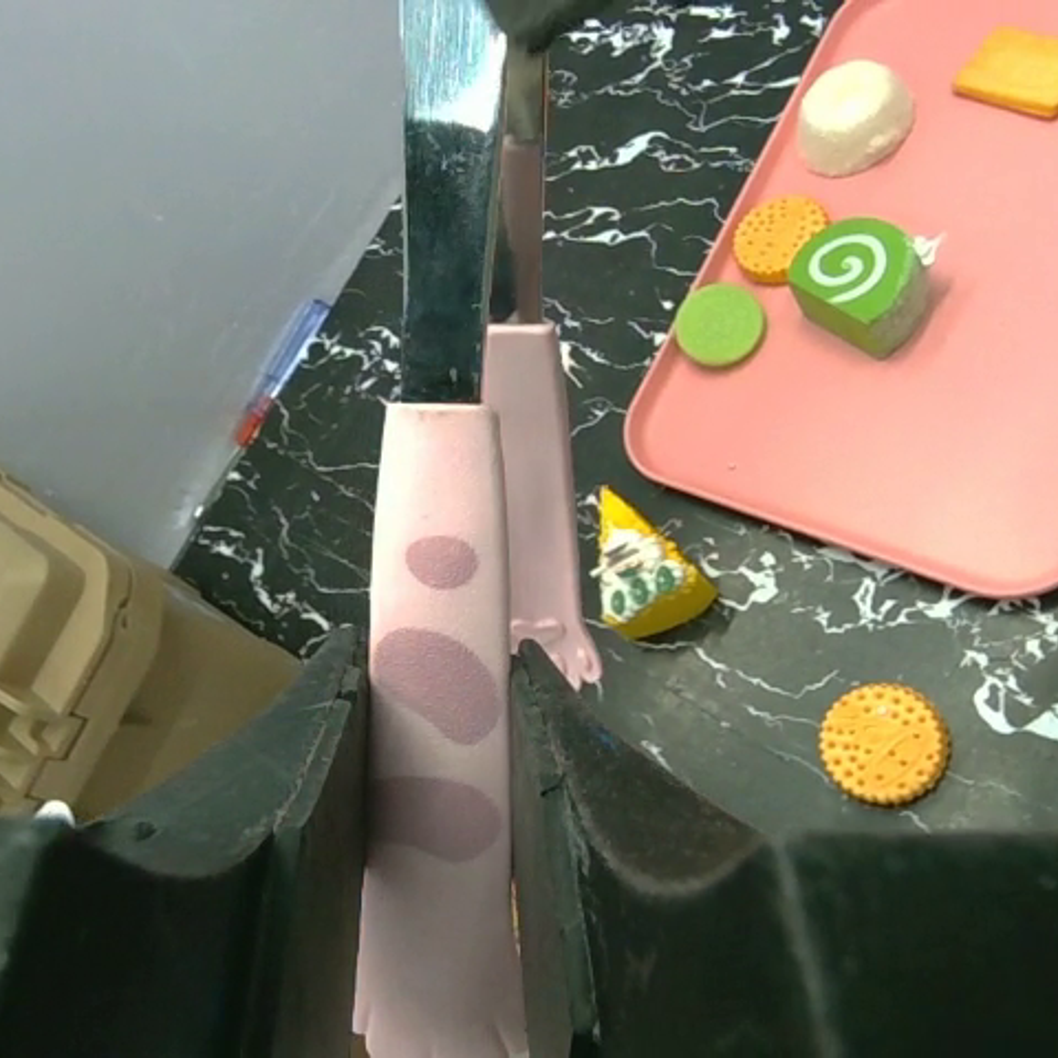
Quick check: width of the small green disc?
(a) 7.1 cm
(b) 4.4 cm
b
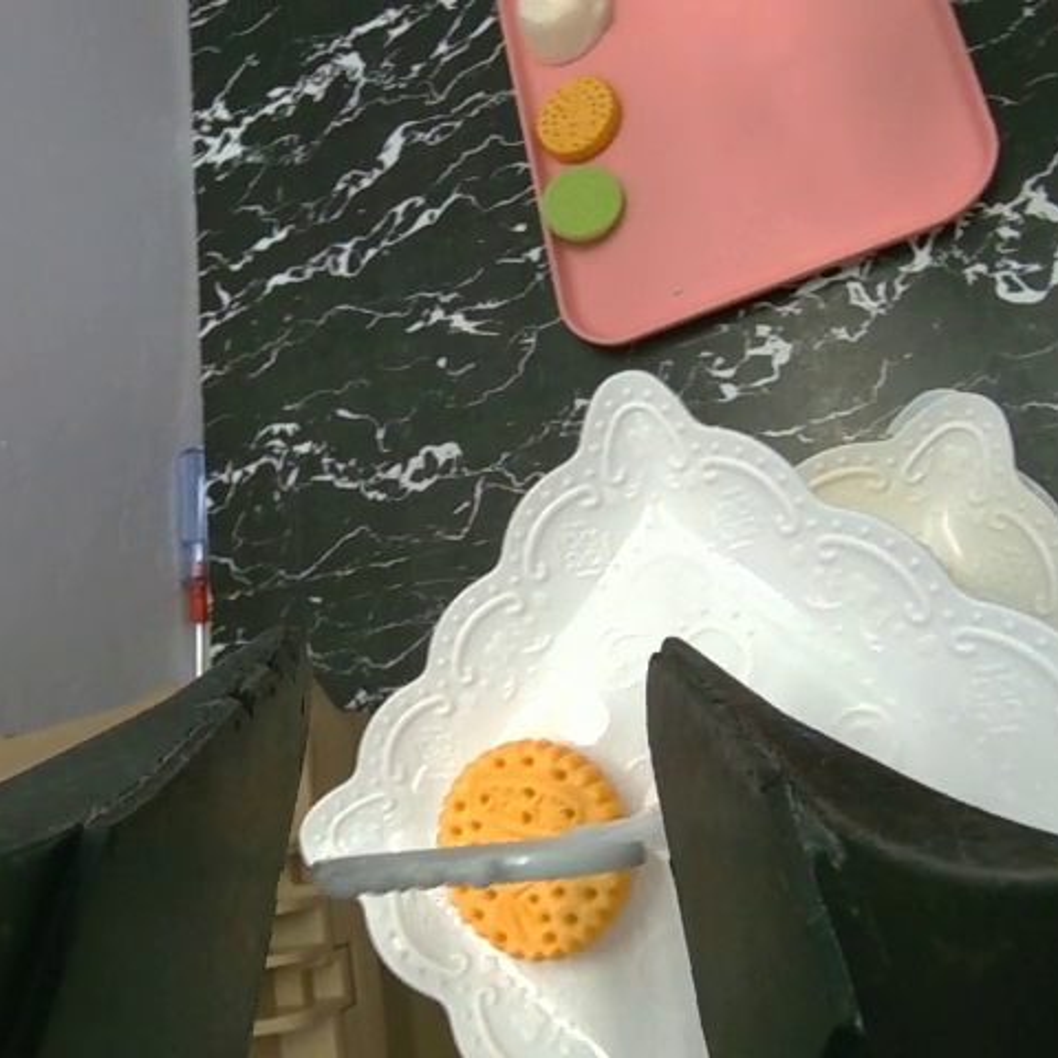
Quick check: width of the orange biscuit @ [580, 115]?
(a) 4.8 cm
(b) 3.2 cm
a
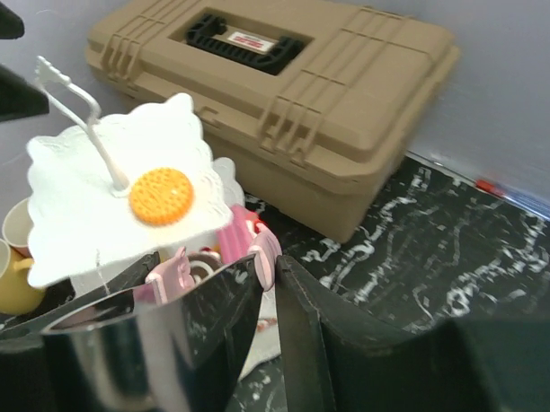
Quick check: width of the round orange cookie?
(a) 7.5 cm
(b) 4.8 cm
b
